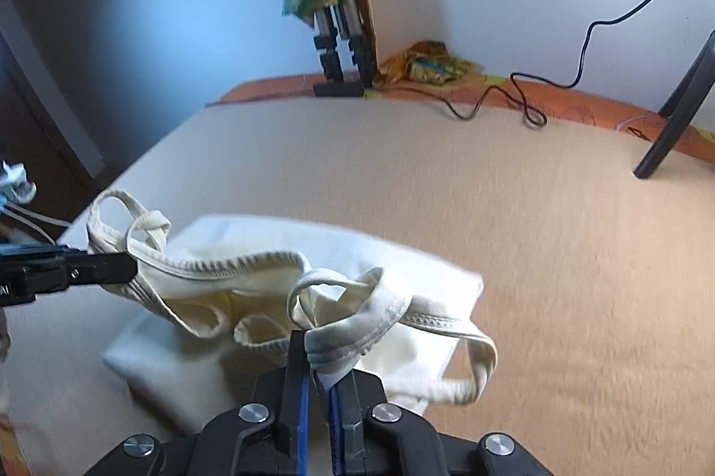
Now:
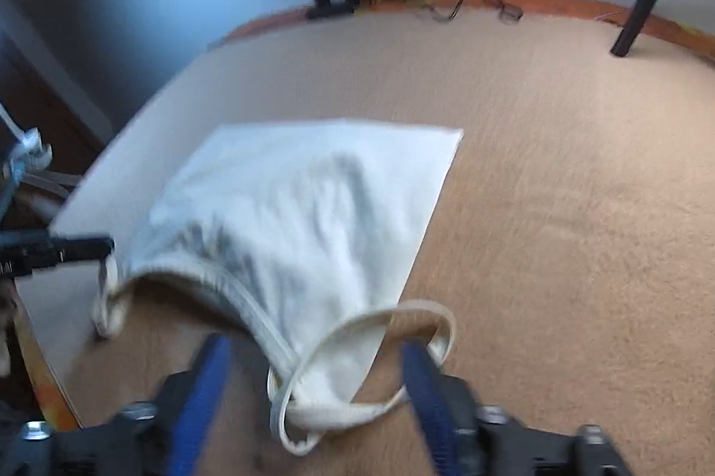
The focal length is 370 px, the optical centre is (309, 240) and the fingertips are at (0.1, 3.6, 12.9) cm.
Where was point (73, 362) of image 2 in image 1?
[47, 452]
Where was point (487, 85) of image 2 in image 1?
[508, 212]
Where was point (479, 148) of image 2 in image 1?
[497, 299]
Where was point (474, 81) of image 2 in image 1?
[495, 205]
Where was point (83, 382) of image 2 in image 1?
[56, 475]
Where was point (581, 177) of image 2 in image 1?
[596, 341]
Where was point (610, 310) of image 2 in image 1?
out of view
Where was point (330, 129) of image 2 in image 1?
[342, 241]
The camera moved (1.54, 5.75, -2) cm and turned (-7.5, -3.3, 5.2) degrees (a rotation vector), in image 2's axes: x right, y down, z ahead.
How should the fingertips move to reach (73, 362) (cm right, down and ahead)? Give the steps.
Match in image 1: (47, 452)
Lens distortion: too large to triangulate
Depth by eye ≈ 26.3 cm
Right of the camera ≈ -20.7 cm
Down from the camera ≈ 10.7 cm
Offset = (right, down, depth) - fingertips = (-20.7, 10.7, 26.3) - (0.1, 3.6, 12.9) = (-20.8, 7.1, 13.4) cm
Is that point where the fingertips would close? no
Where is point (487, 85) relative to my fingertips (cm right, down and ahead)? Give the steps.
Match in image 1: (508, 212)
Lens distortion: too large to triangulate
Depth by eye ≈ 24.5 cm
Right of the camera ≈ 13.8 cm
Down from the camera ≈ -12.0 cm
Offset = (right, down, depth) - fingertips = (13.8, -12.0, 24.5) - (0.1, 3.6, 12.9) = (13.7, -15.6, 11.6) cm
Is that point where the fingertips would close? no
